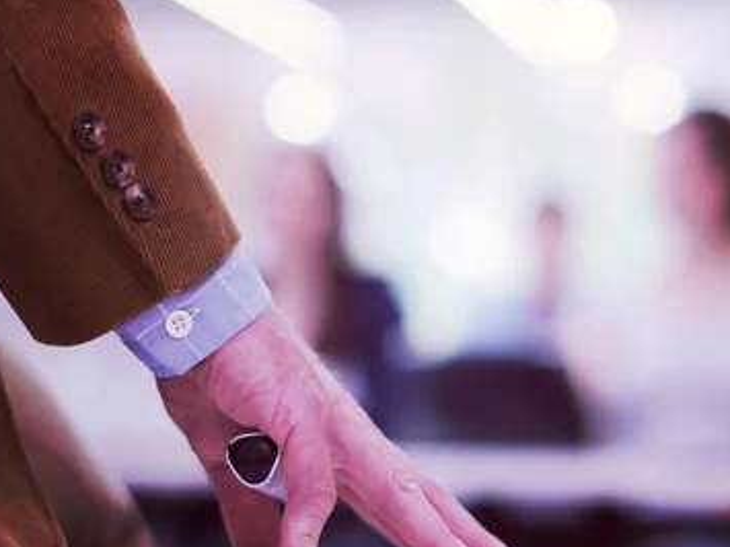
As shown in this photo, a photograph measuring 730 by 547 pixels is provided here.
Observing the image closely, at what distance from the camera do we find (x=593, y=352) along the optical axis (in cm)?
632

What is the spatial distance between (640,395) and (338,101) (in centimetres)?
199

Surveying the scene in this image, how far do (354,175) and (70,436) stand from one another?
570 centimetres

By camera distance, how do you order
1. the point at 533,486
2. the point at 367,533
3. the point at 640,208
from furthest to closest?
the point at 640,208, the point at 367,533, the point at 533,486

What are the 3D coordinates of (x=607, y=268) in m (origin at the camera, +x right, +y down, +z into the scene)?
(1.07, -0.02, 6.39)

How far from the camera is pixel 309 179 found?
5659 millimetres

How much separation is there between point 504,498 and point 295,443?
304cm

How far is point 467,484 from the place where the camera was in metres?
3.76

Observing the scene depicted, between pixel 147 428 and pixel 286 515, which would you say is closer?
pixel 286 515

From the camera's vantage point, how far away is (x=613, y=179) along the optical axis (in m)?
6.52

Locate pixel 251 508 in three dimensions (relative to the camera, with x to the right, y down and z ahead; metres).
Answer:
(-0.07, 0.14, 0.89)

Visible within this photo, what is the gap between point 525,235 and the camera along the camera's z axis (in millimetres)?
6657

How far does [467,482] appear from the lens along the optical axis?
3754mm

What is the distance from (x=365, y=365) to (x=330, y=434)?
15.1ft

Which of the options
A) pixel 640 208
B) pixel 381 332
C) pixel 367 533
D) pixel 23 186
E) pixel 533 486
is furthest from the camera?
pixel 640 208

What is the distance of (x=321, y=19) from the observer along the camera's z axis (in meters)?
6.85

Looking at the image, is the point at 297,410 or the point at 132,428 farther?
the point at 132,428

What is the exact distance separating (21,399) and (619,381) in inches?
206

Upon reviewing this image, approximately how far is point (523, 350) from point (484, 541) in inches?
221

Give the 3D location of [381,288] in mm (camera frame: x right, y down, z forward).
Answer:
(61, 57, 5363)

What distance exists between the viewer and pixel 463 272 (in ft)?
21.8

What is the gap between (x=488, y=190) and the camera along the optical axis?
674 cm

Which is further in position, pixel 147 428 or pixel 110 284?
pixel 147 428
